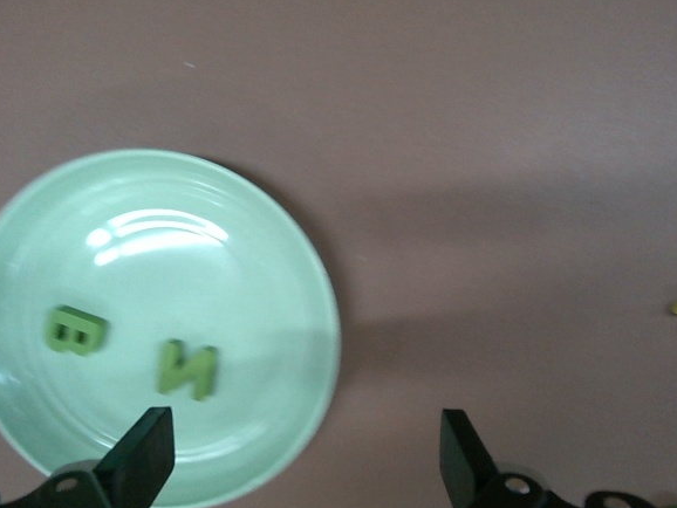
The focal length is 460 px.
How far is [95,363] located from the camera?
0.262 m

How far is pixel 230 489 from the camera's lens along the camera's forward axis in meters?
0.249

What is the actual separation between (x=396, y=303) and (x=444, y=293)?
0.093ft

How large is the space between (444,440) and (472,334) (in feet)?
0.433

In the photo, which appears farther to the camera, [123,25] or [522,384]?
[522,384]

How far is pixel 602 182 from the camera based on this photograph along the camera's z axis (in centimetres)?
25.7

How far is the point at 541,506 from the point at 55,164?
279 millimetres

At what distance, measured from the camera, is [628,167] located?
0.256 meters

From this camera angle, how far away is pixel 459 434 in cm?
12.9

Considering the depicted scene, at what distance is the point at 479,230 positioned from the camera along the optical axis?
26.0cm

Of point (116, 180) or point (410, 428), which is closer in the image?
point (116, 180)

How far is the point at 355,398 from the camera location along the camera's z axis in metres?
0.270

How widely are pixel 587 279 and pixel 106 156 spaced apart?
27.1 cm

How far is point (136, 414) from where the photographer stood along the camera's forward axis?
0.265 meters

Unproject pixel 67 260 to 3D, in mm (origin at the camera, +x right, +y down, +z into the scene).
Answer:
(-153, 4, 253)

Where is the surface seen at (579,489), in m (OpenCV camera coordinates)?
(0.149, 0.146, 0.277)

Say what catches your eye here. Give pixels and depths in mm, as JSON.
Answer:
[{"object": "green plate", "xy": [296, 269], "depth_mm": 247}]
